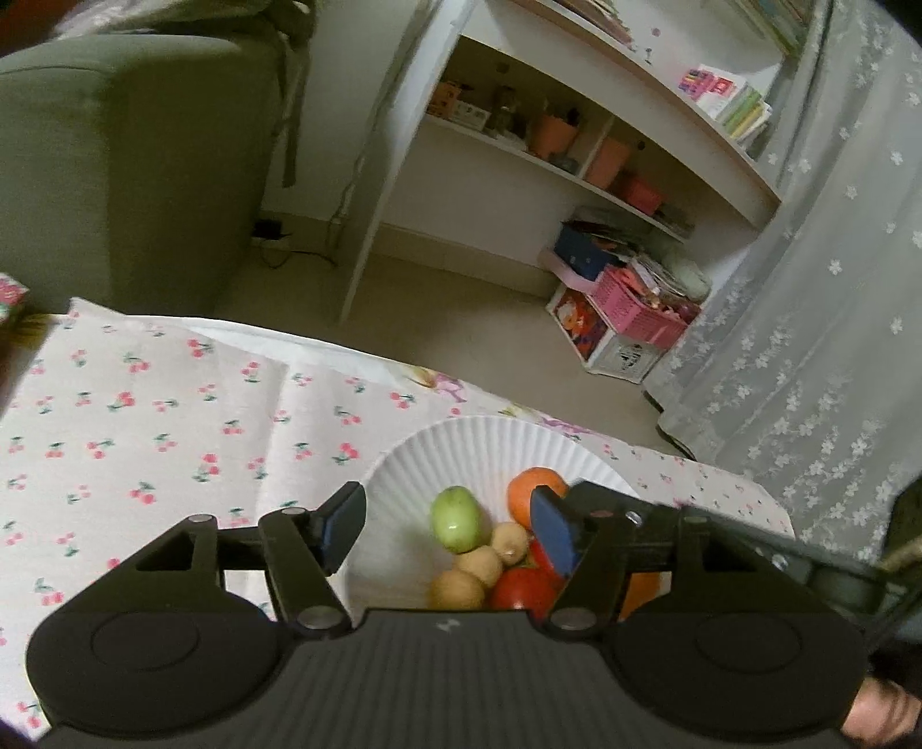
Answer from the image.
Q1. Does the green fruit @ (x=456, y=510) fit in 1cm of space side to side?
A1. No.

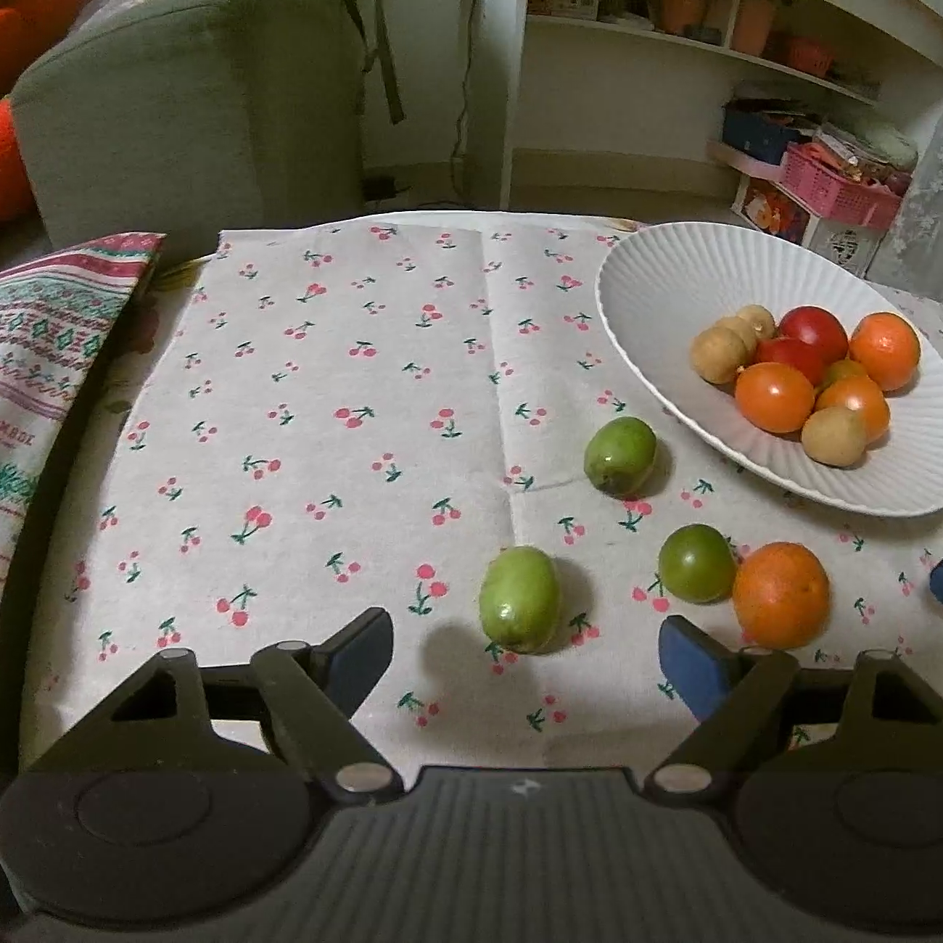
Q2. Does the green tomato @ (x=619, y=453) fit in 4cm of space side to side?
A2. Yes.

